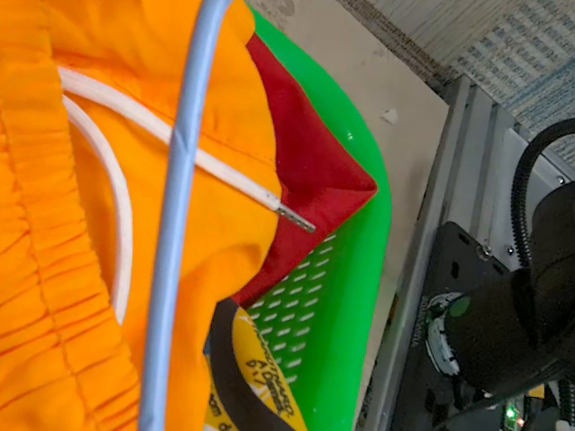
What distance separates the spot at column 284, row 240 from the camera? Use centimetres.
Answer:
approx. 23.3 cm
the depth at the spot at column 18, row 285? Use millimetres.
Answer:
approx. 99 mm
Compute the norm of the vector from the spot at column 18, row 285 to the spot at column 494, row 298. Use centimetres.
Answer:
approx. 29.9 cm
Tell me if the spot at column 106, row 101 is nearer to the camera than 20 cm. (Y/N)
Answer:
Y
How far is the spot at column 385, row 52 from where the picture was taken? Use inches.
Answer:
approx. 20.5 in
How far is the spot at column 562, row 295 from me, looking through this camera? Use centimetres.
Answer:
approx. 30.7 cm
